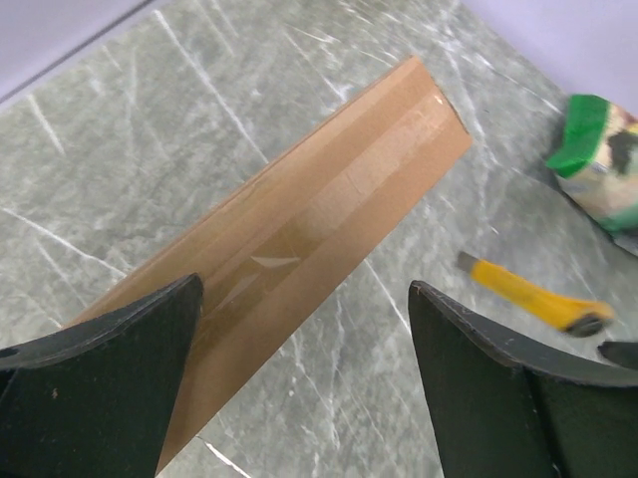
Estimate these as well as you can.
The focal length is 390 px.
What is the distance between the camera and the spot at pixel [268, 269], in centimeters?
About 16.2 centimeters.
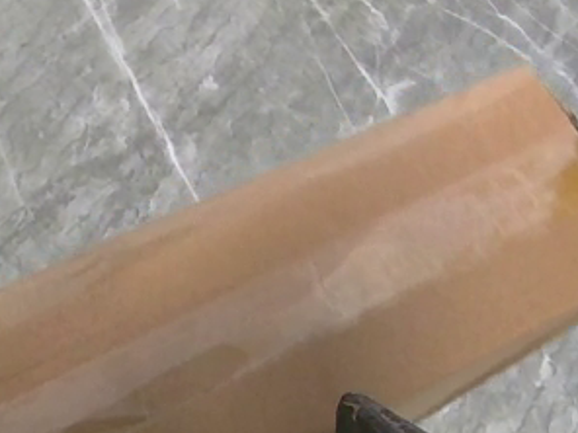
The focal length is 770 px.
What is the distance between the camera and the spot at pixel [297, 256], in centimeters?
About 17.4 centimeters.
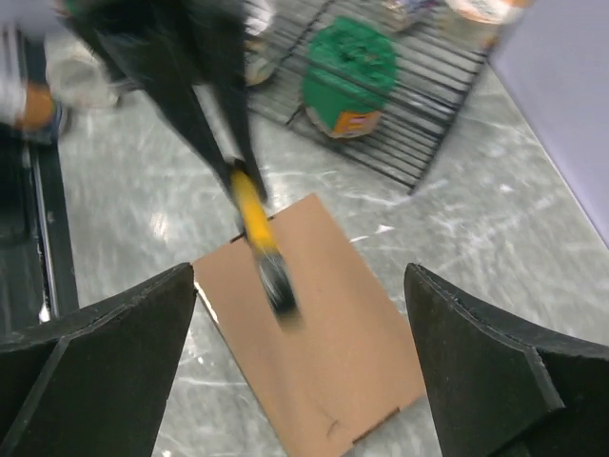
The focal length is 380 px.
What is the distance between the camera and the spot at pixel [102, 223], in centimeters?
About 52.3 centimeters.
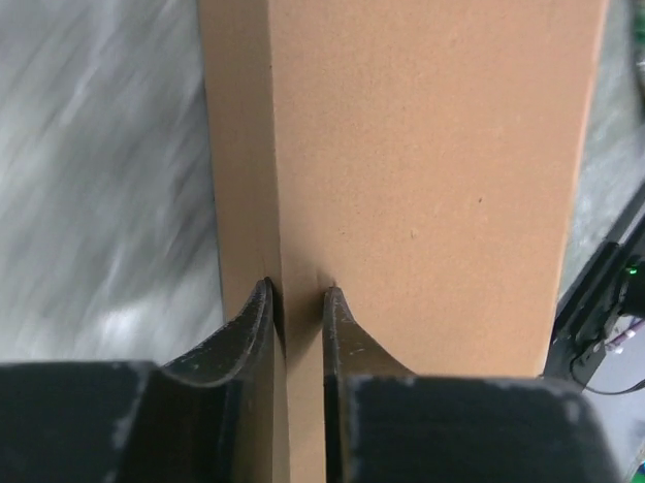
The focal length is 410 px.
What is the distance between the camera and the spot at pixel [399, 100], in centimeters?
About 13.5 centimeters.
